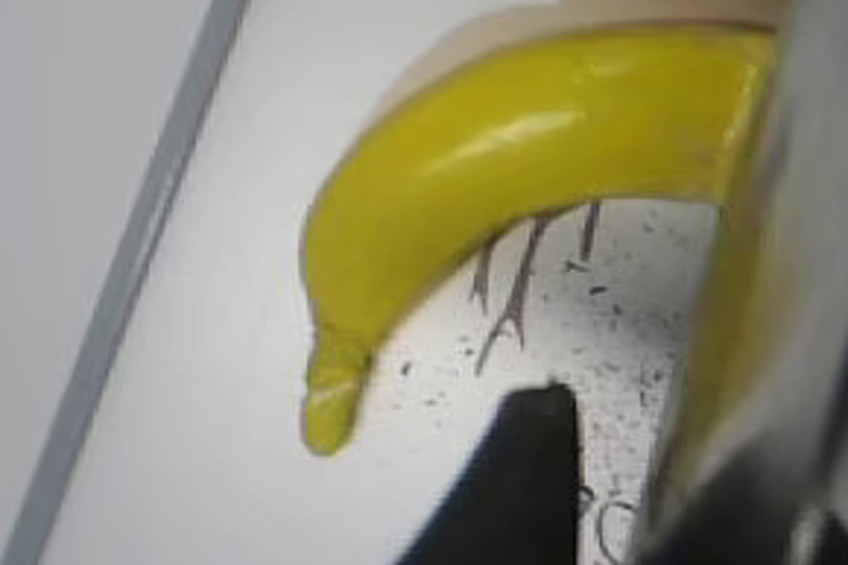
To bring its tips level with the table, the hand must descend 187 mm.
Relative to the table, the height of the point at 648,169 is 33 mm.
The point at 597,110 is 36 mm above the table.
